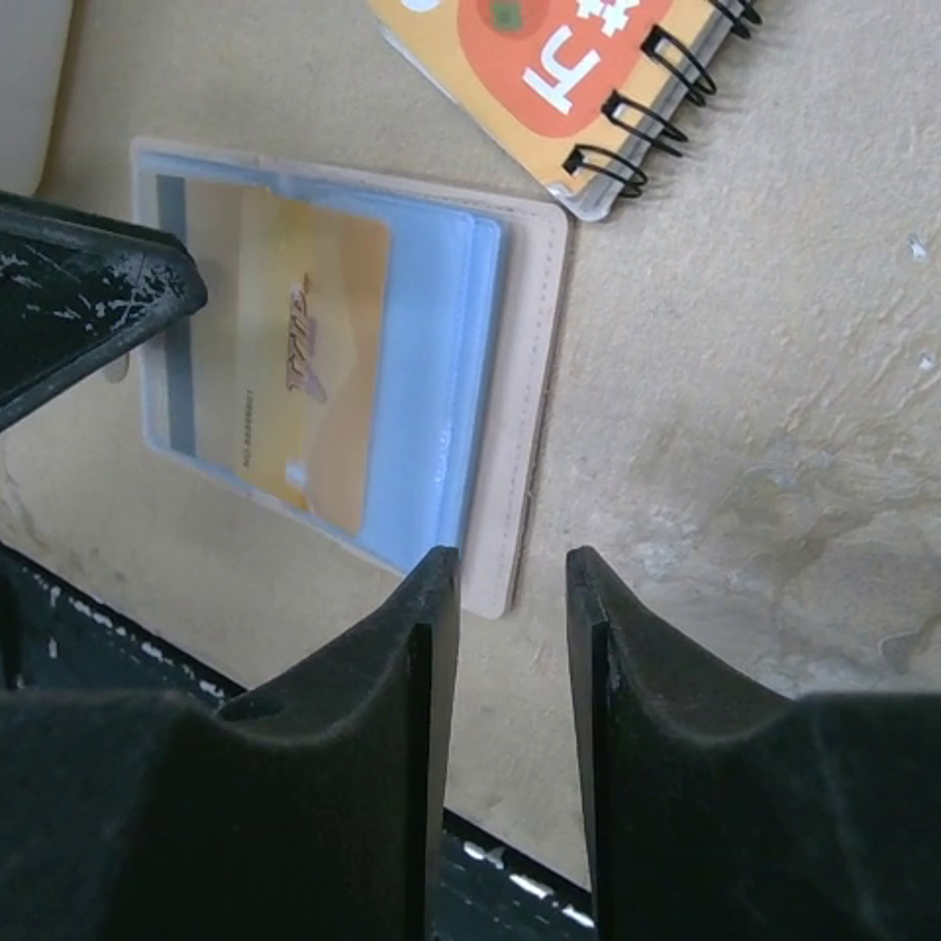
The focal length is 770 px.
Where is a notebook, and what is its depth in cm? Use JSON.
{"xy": [469, 302], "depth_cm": 18.0}
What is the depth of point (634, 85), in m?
0.142
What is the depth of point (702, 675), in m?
0.084
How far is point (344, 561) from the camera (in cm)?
23.7
